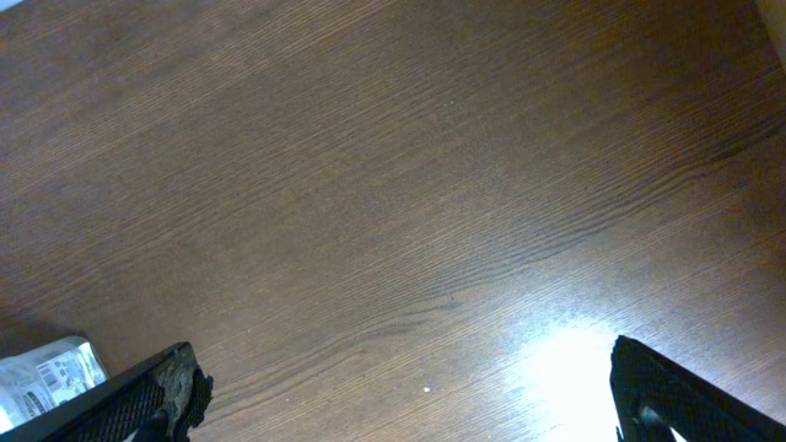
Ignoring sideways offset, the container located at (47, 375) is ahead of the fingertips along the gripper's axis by 15.0 centimetres.
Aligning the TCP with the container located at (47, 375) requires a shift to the left.
